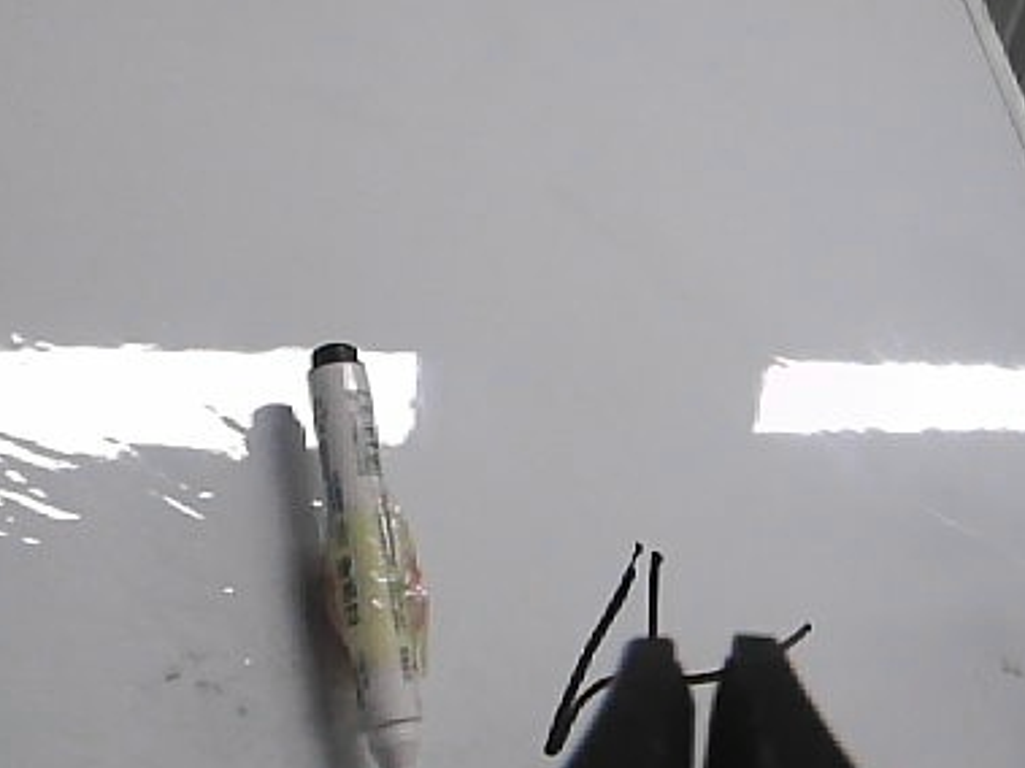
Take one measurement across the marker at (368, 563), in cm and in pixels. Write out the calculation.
Actual size ~ 11.0 cm
Edges: (311, 355), (418, 746)
Apparent size = sqrt((418 - 311)**2 + (746 - 355)**2) = 405 px
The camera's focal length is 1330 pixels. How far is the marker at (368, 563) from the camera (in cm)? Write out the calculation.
Distance = focal length * actual size / apparent size = 1330 * 11.0 / 405 = 36.1 cm
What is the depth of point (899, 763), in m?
0.47
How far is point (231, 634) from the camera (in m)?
0.34
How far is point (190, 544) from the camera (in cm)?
34.6
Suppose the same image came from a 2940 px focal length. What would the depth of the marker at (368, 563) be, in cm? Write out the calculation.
Distance = focal length * actual size / apparent size = 2940 * 11.0 / 405 = 79.9 cm
